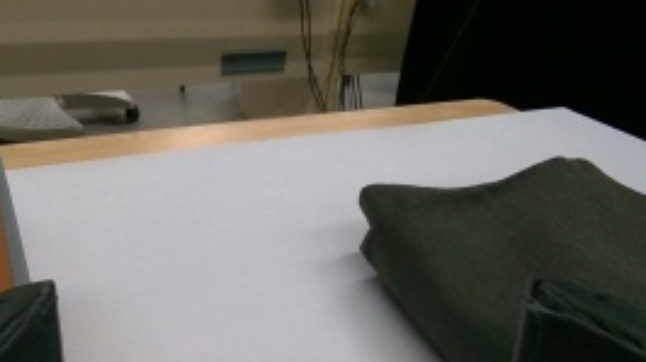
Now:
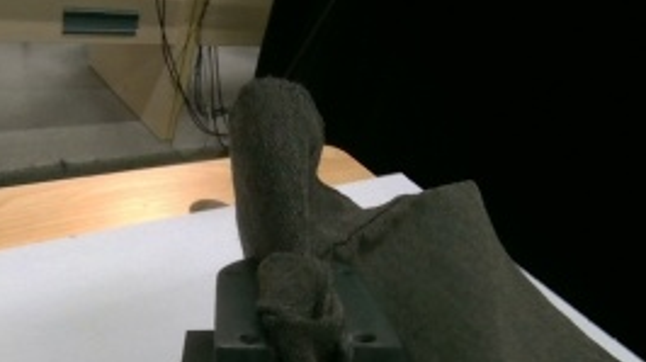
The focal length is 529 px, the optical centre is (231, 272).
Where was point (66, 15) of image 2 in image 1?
[224, 58]
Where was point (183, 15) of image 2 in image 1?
[326, 48]
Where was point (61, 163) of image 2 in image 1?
hidden
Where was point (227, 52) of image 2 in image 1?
[368, 81]
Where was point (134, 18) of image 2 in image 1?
[283, 55]
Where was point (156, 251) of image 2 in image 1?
[331, 150]
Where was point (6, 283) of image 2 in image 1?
[214, 164]
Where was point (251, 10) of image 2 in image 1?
[389, 37]
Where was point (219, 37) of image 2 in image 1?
[361, 65]
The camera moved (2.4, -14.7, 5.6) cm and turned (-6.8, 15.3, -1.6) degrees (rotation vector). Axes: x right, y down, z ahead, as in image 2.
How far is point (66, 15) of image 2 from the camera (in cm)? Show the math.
In image 1: (224, 58)
Lens distortion: small
Corrected for the turn = (224, 58) rotated by (6.8, -15.3, 1.6) degrees = (81, -32)
Parallax in y = -32 - 15 = -47 px
Pixels from centre = -32 - 272 = -304 px
Depth = (focal length × move down - pixels from centre × move ahead) / parallax = (529 × (-14.7) - (-304) × 5.6) / (-47) = (-7776.3 - (-1702.4)) / (-47) = -6073.9 / (-47) = 129.2 cm
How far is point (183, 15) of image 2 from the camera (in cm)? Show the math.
In image 1: (326, 48)
Lens distortion: small
Corrected for the turn = (326, 48) rotated by (6.8, -15.3, 1.6) degrees = (192, -26)
Parallax in y = -26 - 15 = -41 px
Pixels from centre = -26 - 272 = -298 px
Depth = (focal length × move down - pixels from centre × move ahead) / parallax = (529 × (-14.7) - (-298) × 5.6) / (-41) = (-7776.3 - (-1668.8)) / (-41) = -6107.5 / (-41) = 149.0 cm
